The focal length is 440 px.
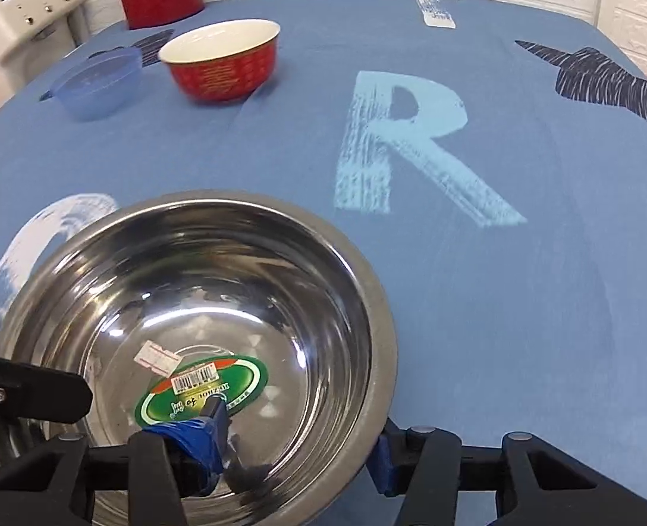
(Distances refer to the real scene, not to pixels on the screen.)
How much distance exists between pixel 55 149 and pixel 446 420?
16.05 inches

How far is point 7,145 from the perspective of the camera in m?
0.396

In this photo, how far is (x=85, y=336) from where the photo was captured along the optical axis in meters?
0.156

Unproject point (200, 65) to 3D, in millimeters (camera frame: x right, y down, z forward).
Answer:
(-96, -161, 324)

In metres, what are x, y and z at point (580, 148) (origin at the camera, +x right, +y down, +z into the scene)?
(0.205, -0.095, 0.305)

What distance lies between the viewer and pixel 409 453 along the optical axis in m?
0.096

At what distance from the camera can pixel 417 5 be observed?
581 mm

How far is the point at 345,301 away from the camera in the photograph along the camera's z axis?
14.6 cm

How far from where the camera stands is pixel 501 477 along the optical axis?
0.254ft

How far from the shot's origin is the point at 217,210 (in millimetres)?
168

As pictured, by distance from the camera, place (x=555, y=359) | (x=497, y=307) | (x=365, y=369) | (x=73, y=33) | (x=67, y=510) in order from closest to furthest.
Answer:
(x=67, y=510), (x=365, y=369), (x=555, y=359), (x=497, y=307), (x=73, y=33)

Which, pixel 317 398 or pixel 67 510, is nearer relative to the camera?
pixel 67 510

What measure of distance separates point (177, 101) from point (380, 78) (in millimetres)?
193

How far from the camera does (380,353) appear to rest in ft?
0.406

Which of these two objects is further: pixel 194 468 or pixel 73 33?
pixel 73 33

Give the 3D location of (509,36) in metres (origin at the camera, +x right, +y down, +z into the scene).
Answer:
(0.242, -0.295, 0.484)

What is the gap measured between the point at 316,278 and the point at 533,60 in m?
0.433

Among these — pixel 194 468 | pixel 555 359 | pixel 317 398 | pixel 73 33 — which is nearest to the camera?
pixel 194 468

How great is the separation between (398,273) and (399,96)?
201 millimetres

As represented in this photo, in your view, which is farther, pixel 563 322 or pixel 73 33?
pixel 73 33

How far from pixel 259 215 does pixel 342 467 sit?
97 mm

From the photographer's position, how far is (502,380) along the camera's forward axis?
7.25 inches

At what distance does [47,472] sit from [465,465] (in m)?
0.085
